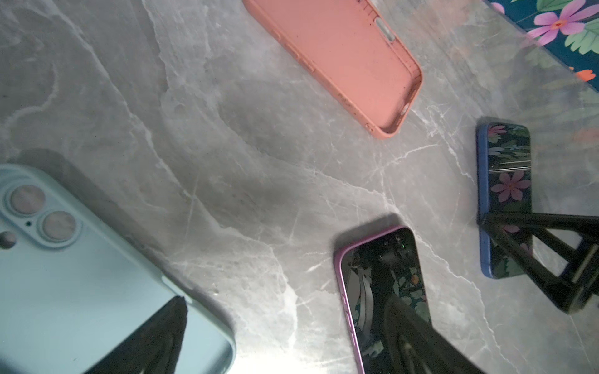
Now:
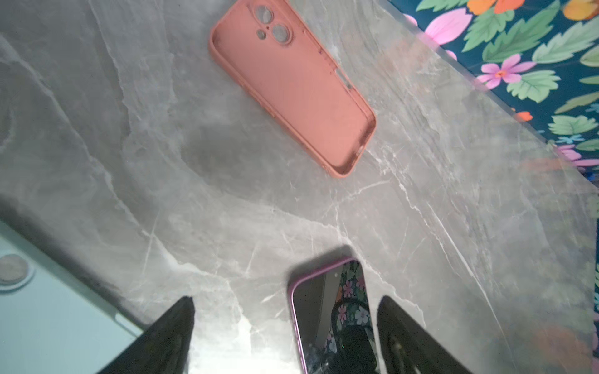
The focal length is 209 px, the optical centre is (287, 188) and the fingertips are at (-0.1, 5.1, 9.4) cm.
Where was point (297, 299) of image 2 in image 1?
[345, 268]
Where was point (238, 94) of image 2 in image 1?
[275, 49]
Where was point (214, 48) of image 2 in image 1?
out of view
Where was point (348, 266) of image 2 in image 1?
[398, 235]
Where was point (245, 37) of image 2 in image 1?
out of view
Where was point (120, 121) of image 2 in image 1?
[158, 76]
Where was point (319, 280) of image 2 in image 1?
[368, 249]
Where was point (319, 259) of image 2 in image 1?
[365, 227]
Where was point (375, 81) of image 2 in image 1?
[418, 34]
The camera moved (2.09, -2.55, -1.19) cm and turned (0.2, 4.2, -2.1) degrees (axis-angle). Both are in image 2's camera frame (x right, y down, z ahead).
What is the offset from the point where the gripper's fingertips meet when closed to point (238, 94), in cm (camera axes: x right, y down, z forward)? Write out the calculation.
In image 1: (275, 49)
Lens distortion: small
With the camera's turn undone = (275, 49) rotated by (-0.2, -4.2, 2.1) degrees = (265, 49)
Disparity in y = 49 − 94 = -45 px
Pixels from centre = 49 − 188 = -139 px
Depth = (focal length × move down − pixels from centre × move ahead) ÷ disparity = (209 × (-2.55) − (-139) × (-1.19)) ÷ (-45) = (-532.95 − 165.41) ÷ (-45) = -698.36 ÷ (-45) = 15.5 cm
Right of the camera ≈ -3.6 cm
Down from the camera ≈ -6.6 cm
Offset = (right, down, depth) − fingertips = (-3.6, -6.6, 15.5) − (-0.1, 5.1, 9.4) = (-3.5, -11.7, 6.1) cm
Is that point where the fingertips would close? no
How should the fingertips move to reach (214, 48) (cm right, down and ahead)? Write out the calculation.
In image 1: out of view, so can't triangulate
Depth ≈ 14.8 cm
Right of the camera ≈ -5.2 cm
Down from the camera ≈ -9.4 cm
Offset = (right, down, depth) − fingertips = (-5.2, -9.4, 14.8) − (-0.1, 5.1, 9.4) = (-5.1, -14.5, 5.4) cm
Is that point where the fingertips would close? no
